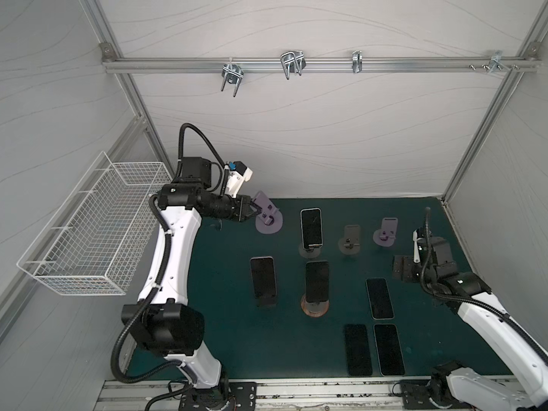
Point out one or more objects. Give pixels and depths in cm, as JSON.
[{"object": "phone from grey stand", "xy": [387, 341], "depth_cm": 84.2}, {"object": "wooden round phone stand", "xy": [318, 310], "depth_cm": 90.8}, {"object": "metal clamp on crossbar", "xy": [233, 73], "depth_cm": 82.1}, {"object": "pink phone on black stand", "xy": [262, 267], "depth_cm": 83.1}, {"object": "phone on wooden stand", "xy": [317, 271], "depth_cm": 82.5}, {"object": "small metal bracket", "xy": [357, 65], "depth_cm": 80.4}]
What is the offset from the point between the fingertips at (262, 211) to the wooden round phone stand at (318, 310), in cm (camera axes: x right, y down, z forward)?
16.2, 31.7, 14.5
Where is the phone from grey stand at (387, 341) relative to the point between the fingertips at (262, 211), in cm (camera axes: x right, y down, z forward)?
36.7, 39.1, 7.9
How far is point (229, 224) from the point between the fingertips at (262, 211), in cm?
11.2
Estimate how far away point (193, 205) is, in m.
0.52
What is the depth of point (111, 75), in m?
0.83
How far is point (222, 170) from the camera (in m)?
0.66
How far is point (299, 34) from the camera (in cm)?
78.4
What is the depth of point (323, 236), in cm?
100.7
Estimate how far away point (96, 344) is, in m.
0.75
